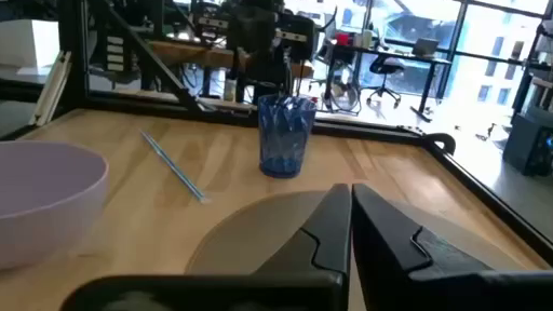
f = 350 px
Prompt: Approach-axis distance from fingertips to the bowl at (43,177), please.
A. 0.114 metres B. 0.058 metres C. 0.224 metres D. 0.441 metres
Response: C.

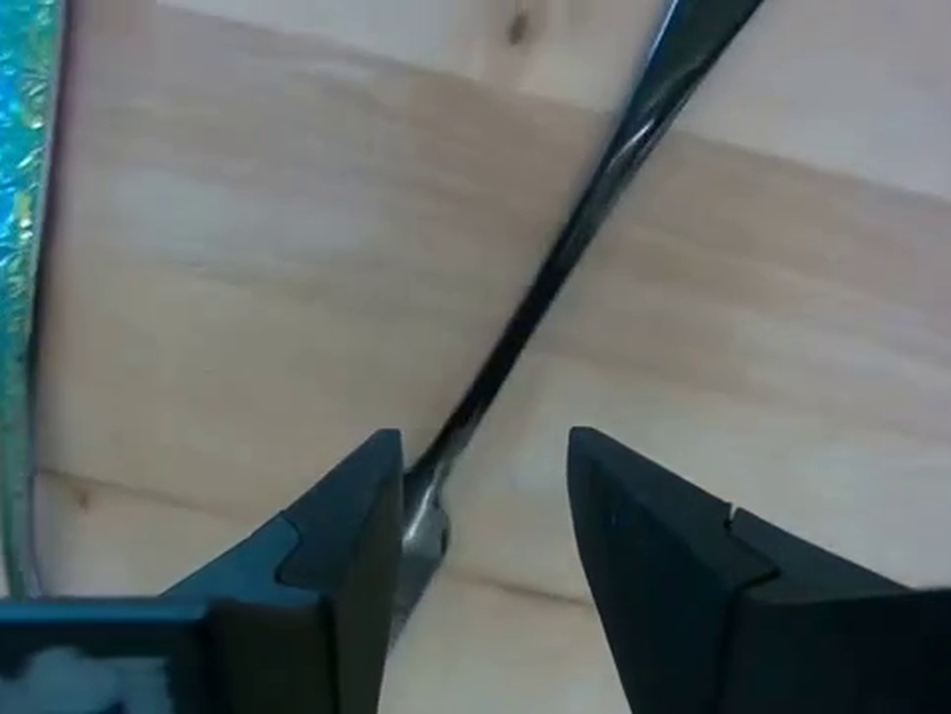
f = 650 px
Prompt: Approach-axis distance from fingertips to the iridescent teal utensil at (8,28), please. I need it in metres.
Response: 0.016 metres

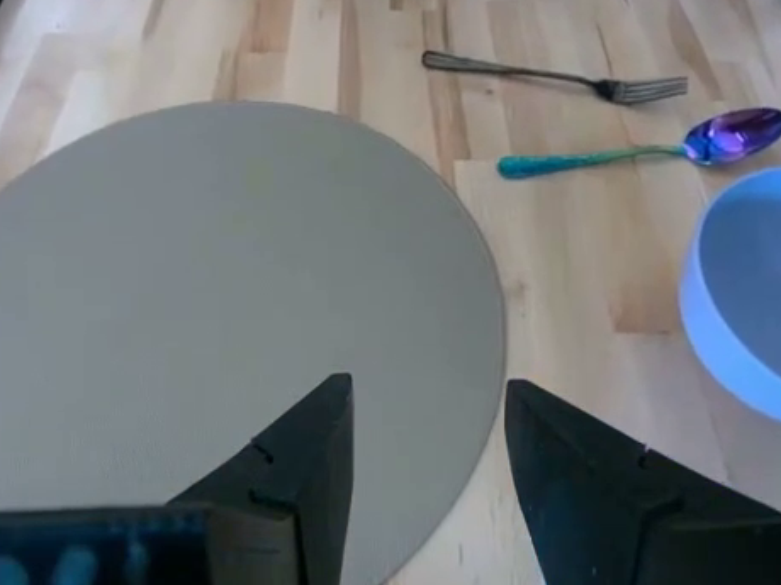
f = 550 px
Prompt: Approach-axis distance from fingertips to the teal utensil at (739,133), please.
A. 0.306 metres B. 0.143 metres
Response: A.

